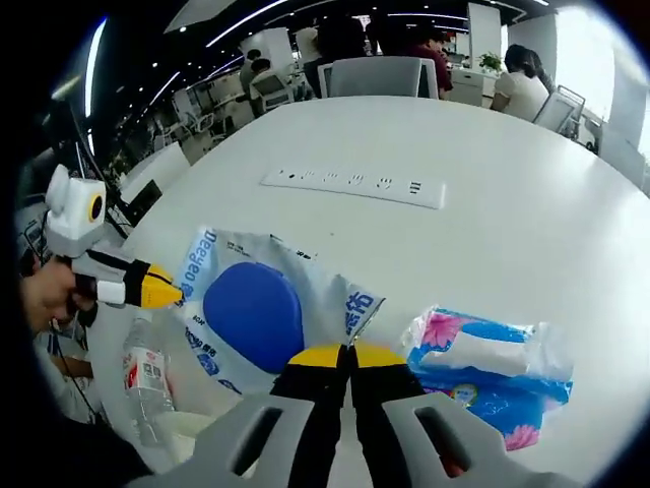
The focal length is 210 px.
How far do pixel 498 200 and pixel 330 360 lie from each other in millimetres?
296

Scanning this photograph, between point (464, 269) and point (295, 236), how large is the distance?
0.197 meters

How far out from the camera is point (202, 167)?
531mm

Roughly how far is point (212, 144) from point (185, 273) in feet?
13.855

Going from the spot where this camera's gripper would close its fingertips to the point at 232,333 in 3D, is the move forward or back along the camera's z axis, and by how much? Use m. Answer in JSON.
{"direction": "forward", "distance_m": 0.035}

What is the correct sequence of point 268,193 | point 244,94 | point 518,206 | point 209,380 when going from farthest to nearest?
point 244,94 > point 268,193 > point 518,206 > point 209,380

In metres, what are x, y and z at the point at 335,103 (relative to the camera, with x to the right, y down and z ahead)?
(-0.023, -0.535, 0.666)

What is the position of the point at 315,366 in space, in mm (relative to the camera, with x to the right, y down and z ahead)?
(-12, 53, 84)

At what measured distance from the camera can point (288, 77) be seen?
207.5 centimetres

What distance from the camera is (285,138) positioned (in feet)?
1.618

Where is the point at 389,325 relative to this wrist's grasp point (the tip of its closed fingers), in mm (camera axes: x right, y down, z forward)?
(30, 12, 45)

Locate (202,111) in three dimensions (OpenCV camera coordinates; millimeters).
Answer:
(-3134, -3064, 3331)

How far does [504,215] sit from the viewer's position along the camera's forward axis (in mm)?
223

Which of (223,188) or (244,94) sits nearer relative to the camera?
(223,188)

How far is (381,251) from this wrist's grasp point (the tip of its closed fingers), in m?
0.113

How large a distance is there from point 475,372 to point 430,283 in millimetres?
105

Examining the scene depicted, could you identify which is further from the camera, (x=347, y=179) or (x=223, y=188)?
(x=223, y=188)

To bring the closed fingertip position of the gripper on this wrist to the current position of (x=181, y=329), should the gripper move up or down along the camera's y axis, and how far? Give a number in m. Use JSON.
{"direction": "down", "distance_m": 0.048}

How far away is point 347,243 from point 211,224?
245 mm

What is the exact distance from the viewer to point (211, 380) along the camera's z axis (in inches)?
6.19

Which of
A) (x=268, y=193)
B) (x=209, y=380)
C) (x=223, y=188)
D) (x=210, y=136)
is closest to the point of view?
(x=209, y=380)

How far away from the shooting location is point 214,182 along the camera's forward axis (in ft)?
1.391

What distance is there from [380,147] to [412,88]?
570 mm

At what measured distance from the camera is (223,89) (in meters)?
3.107

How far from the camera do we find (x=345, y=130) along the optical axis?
452 millimetres

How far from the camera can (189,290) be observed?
191 mm

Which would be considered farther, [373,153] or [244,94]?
[244,94]
